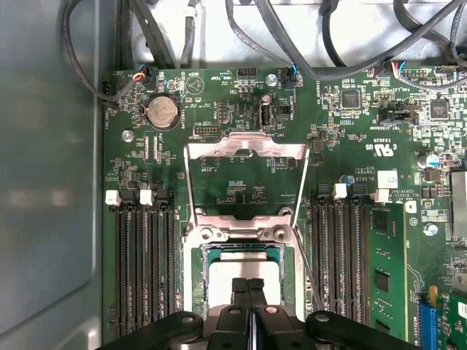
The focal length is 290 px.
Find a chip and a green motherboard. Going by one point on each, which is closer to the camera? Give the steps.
Chip: pixel (438, 106), depth ≈ 18.8 cm
Green motherboard: pixel (383, 242), depth ≈ 16.5 cm
Comparison: 16.5 < 18.8
Closer: green motherboard
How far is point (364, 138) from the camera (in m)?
0.19
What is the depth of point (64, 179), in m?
0.15
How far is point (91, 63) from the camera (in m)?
0.18
